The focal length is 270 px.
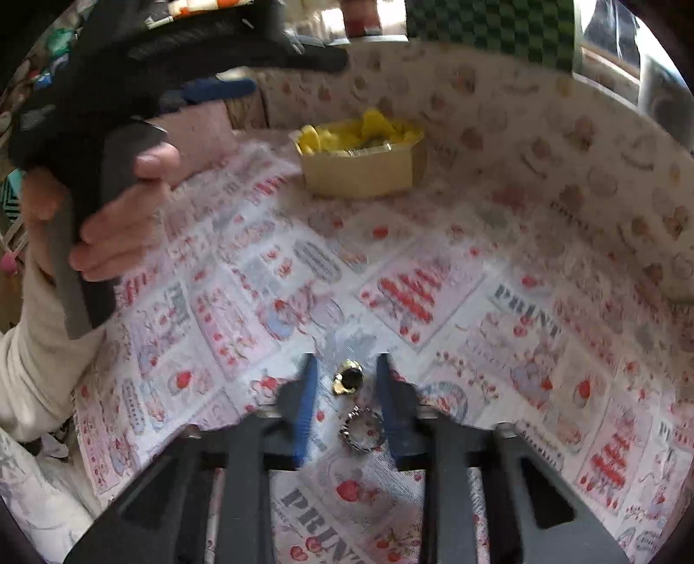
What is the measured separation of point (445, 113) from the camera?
0.25 metres

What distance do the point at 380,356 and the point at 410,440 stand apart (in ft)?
0.17

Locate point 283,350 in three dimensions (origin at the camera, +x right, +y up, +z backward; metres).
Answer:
(-0.035, -0.032, -0.141)

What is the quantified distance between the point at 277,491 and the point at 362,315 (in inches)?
4.18

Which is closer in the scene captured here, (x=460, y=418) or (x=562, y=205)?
(x=460, y=418)

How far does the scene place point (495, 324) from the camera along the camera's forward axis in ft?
0.45

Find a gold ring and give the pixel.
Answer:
(348, 378)

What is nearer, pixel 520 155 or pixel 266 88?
pixel 520 155

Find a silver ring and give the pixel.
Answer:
[362,427]

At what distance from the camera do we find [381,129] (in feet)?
0.82

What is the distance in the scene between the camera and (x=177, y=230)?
0.23 metres

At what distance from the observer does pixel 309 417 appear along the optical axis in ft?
0.30

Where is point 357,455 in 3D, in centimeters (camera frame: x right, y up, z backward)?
(0.5, -7.4, -10.6)

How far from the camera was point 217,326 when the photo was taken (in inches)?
6.01

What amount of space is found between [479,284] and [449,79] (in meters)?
0.24

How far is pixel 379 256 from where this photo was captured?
0.18 m

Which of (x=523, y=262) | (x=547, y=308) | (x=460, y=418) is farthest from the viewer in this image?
(x=523, y=262)

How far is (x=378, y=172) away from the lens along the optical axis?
7.67 inches

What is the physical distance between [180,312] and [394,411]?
161 mm

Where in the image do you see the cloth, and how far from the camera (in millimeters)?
(477,304), 148 millimeters
